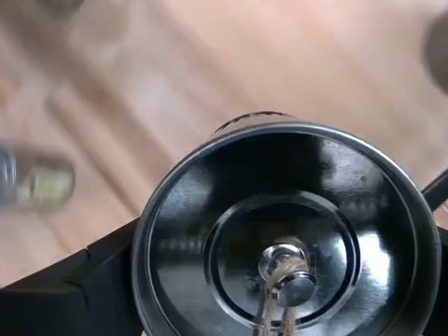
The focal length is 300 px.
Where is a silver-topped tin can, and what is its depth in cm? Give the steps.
Position in the image: (287, 232)
Edge pixels: (138, 224), (434, 224)
Size in pixels = 434 - 138 = 296 px
True size ~ 7.7 cm
Depth = focal length * true size / size in pixels = 300 * 7.7 / 296 = 7.8 cm
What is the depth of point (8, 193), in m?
0.313
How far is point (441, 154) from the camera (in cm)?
21.1
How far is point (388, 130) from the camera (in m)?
0.216
